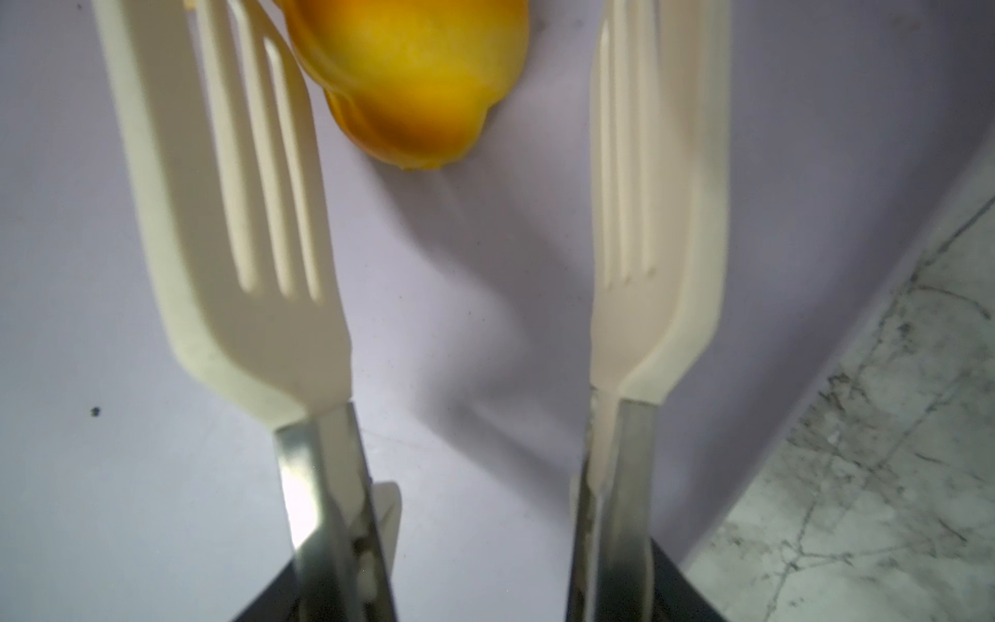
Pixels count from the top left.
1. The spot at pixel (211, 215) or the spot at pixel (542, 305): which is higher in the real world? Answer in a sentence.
The one that's higher is the spot at pixel (211, 215).
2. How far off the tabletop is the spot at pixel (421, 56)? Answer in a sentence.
Measured up from the tabletop, the spot at pixel (421, 56) is at 3 cm.
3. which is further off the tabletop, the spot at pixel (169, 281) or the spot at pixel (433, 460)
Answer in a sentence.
The one that's higher is the spot at pixel (169, 281).
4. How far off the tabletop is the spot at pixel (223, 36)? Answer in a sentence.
Relative to the tabletop, the height of the spot at pixel (223, 36) is 5 cm.
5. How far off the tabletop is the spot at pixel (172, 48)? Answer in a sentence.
Measured up from the tabletop, the spot at pixel (172, 48) is at 6 cm.
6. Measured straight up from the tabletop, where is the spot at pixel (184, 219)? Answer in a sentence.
The spot at pixel (184, 219) is 6 cm above the tabletop.
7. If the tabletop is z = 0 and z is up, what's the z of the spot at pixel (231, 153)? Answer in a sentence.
Measured up from the tabletop, the spot at pixel (231, 153) is at 5 cm.
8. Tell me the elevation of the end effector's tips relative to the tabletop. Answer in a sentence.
The tool tip's height over the tabletop is 2 cm.
